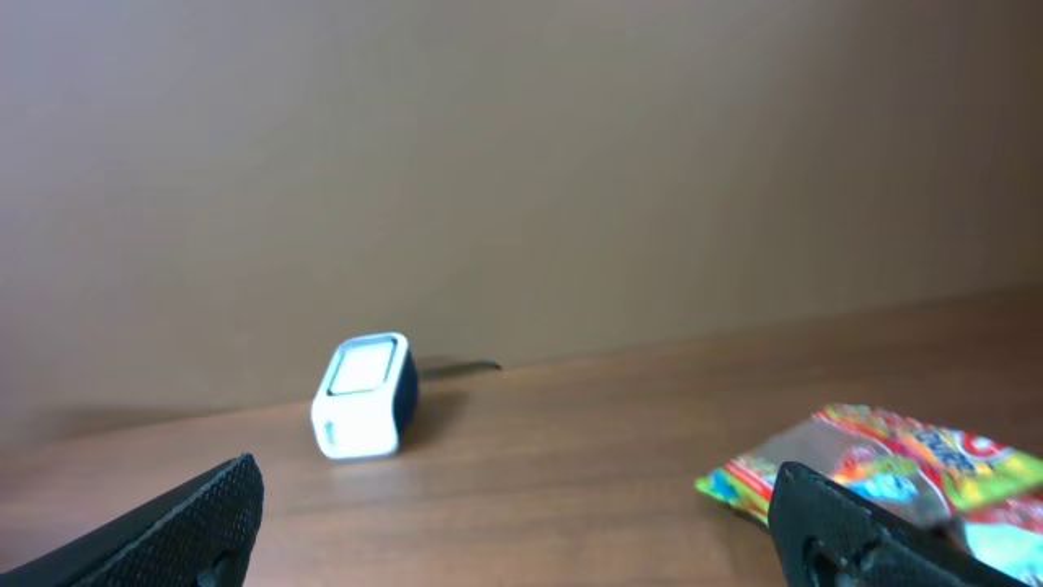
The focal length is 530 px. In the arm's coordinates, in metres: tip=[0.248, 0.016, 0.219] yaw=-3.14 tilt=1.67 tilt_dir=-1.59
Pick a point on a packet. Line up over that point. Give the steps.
Packet: pixel (932, 472)
Where the gripper would land: below the picture
Offset right in the picture ~ 0.202 m
Offset up in the picture ~ 0.171 m
Picture right, in the arm's axes = (cos(yaw), sin(yaw)) = (cos(-3.14), sin(-3.14)) = (-1.000, -0.002)
Picture up, in the arm's axes = (-sin(yaw), cos(yaw)) = (0.002, -1.000)
Move = offset right * picture right + offset up * picture up = 0.202 * (-1.000, -0.002) + 0.171 * (0.002, -1.000) = (-0.202, -0.171) m
Goal = tip + move = (0.248, 0.016) + (-0.202, -0.171) = (0.046, -0.155) m
Distance to move = sqrt((-0.202)**2 + (-0.171)**2) = 0.265 m
Already lined up (within 0.02 m)? 0.265 >= 0.02, so no
